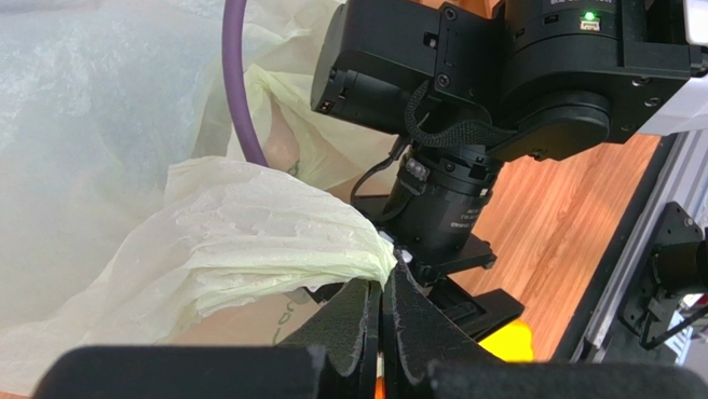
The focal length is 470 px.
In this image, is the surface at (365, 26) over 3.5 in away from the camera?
yes
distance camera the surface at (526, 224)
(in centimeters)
51.2
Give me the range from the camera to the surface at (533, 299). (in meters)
0.492
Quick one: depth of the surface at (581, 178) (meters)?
0.558
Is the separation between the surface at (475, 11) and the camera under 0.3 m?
no
